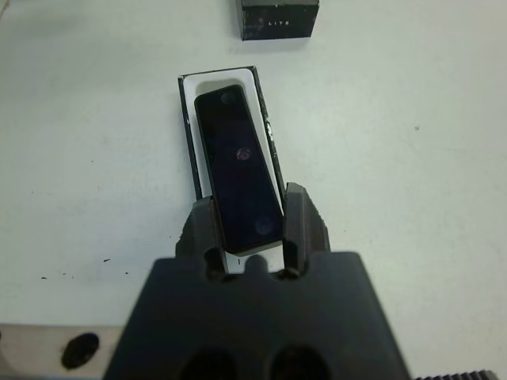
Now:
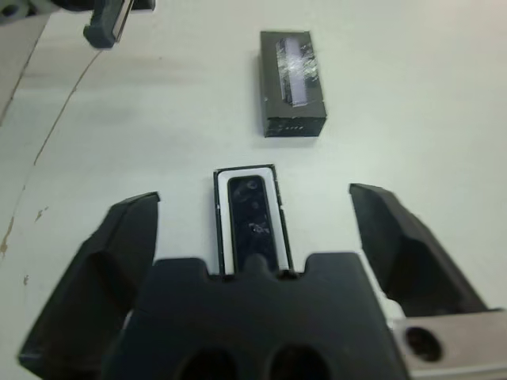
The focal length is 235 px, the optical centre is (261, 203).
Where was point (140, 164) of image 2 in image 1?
[90, 80]
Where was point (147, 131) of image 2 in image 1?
[95, 39]
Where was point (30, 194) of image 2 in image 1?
out of view
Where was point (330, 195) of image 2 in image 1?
[325, 107]
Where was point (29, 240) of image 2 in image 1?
out of view
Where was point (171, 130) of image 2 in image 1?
[124, 36]
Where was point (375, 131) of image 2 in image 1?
[378, 29]
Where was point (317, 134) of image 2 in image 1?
[308, 34]
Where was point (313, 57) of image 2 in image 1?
out of view
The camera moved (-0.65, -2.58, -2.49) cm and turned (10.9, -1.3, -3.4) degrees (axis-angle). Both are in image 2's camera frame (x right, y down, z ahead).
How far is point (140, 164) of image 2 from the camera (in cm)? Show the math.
In image 1: (90, 80)
Lens distortion: small
Corrected for the turn = (90, 80) rotated by (-10.9, 1.3, 3.4) degrees = (116, 125)
Disparity in y = 125 − 164 = -39 px
Pixels from centre = 125 − 203 = -78 px
Depth = (focal length × move down − pixels from centre × move ahead) ÷ disparity = (235 × (-2.58) − (-78) × (-2.49)) ÷ (-39) = (-606.3 − 194.22) ÷ (-39) = -800.52 ÷ (-39) = 20.5 cm
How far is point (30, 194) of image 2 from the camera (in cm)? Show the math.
In image 1: out of view, so can't triangulate
Depth ≈ 18.4 cm
